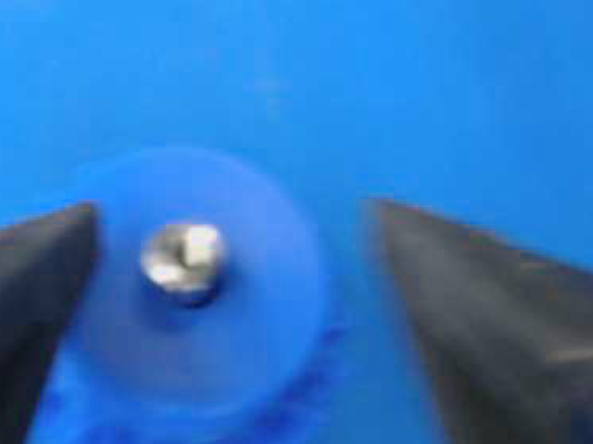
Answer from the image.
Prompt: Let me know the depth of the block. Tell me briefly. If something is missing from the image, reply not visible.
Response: not visible

Prompt: Which is closer to the camera if you compare the spot at (280,10) and the gear at pixel (195,318)? Tell me briefly. If something is missing from the image, reply not visible.
Response: Should be the gear at pixel (195,318).

Prompt: Please tell me the depth of the shaft as seen from the camera. Tell me briefly. If something is missing from the image, reply not visible.
Response: Around 161 millimetres.

Prompt: Tell me how far into the scene the spot at (5,214) sits, measured from the camera. Tell me briefly.
Response: It's 216 millimetres away.

